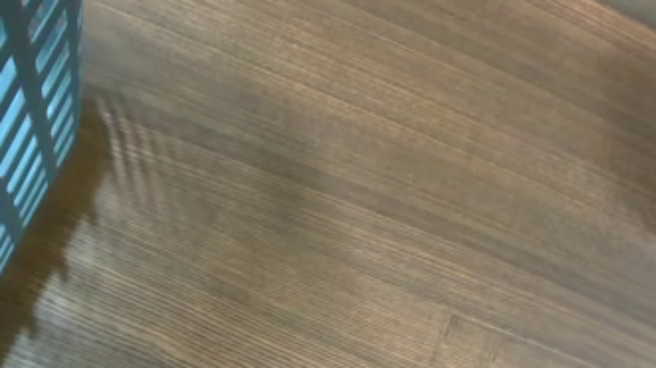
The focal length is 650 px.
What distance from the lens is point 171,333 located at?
370 mm

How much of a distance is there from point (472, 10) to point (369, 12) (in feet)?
0.262

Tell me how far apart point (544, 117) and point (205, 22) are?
0.249 meters

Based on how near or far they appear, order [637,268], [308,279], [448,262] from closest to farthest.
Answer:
[308,279], [448,262], [637,268]

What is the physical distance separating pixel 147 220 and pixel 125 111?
7.3 cm

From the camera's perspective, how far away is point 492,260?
1.427 feet

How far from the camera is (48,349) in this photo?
0.351 meters

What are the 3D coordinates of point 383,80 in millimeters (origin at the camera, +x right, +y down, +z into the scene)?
(38, -71, 460)

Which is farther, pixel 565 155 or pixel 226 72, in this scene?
pixel 565 155

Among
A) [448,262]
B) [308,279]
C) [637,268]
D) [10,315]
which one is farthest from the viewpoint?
[637,268]

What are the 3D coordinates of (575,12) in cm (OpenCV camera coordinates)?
(18.8, -12.9, 51.8)

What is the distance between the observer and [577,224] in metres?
0.459

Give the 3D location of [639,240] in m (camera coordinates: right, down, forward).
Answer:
(0.219, 0.041, 0.467)

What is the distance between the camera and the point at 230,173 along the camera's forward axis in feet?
1.351

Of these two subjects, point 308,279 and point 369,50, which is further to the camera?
point 369,50

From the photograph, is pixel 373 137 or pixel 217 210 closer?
pixel 217 210

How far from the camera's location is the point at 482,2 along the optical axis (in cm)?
50.0

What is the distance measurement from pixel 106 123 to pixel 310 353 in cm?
19.2

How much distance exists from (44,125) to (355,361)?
0.226 meters

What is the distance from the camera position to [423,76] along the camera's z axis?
46.8 cm

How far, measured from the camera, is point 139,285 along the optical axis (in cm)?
37.5

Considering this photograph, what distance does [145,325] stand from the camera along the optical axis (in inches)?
14.51

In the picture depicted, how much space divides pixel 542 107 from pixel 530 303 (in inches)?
5.72
